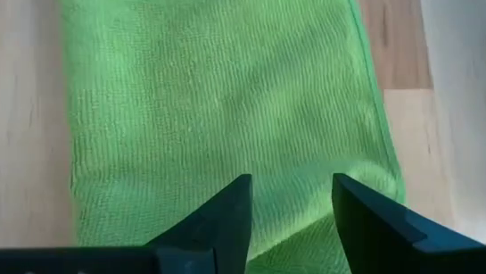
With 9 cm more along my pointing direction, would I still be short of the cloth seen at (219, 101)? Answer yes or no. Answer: no
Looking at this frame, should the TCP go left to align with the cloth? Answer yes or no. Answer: yes
